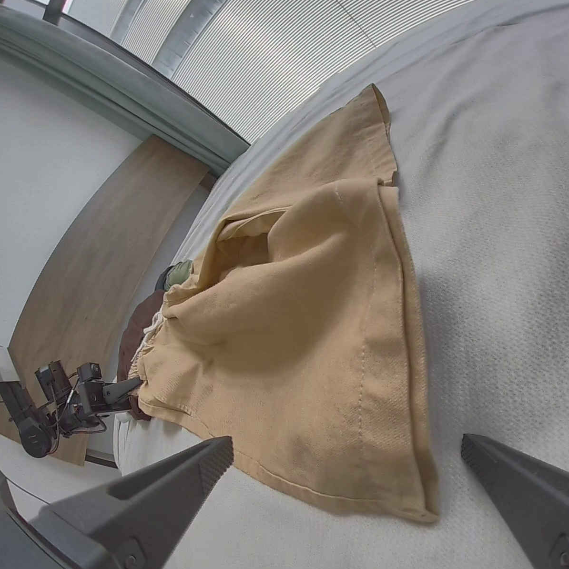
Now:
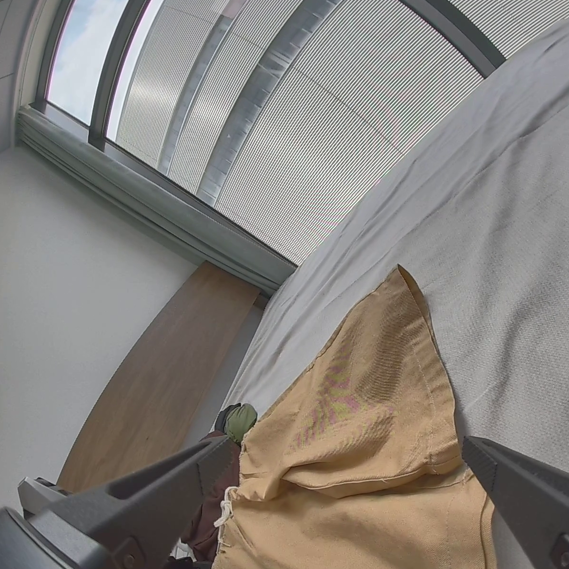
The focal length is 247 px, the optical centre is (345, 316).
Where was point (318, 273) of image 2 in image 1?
[274, 139]
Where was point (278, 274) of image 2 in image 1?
[230, 151]
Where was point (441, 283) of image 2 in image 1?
[398, 108]
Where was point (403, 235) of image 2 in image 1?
hidden
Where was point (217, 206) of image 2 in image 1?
[173, 79]
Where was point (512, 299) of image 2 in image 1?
[457, 102]
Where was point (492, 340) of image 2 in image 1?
[436, 123]
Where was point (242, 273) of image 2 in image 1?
[191, 148]
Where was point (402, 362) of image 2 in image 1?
[353, 155]
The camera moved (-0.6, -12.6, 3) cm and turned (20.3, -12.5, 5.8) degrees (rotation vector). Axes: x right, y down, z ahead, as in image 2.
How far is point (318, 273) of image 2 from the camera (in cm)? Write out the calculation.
Same point in image 1: (274, 139)
Lens distortion: too large to triangulate
Depth by eye ~ 80.8 cm
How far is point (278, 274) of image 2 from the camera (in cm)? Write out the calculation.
Same point in image 1: (230, 151)
Lens distortion: too large to triangulate
Depth by eye ~ 138.2 cm
